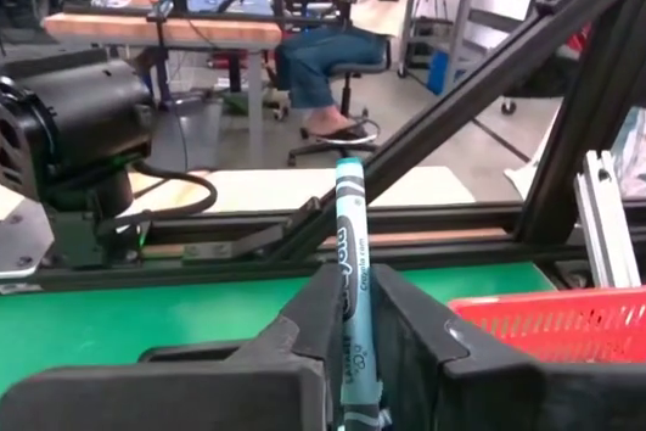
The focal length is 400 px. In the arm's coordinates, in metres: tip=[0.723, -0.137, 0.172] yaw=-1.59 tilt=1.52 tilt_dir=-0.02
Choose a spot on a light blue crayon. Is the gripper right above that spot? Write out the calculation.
Light blue crayon: pixel (348, 273)
Spot straight below the gripper: (356, 284)
Offset right in the picture ≈ -0.004 m
Offset up in the picture ≈ -0.007 m, after correcting for the viewing angle (in raw pixels, the point is above the landing spot)
Picture right, in the arm's axes = (cos(yaw), sin(yaw)) = (cos(-1.59), sin(-1.59)) = (-0.019, -1.000)
Picture up, in the arm's axes = (-sin(yaw), cos(yaw)) = (1.000, -0.019)
Move = offset right · picture right + offset up · picture up = -0.004 · (-0.019, -1.000) + (-0.007) · (1.000, -0.019) = (-0.007, 0.004) m
New position = tip + move = (0.723, -0.137) + (-0.007, 0.004) = (0.716, -0.133) m
Distance to move = √((-0.007)² + 0.004²) = 0.008 m
Lined up (within 0.02 m)? 0.008 < 0.02, so yes
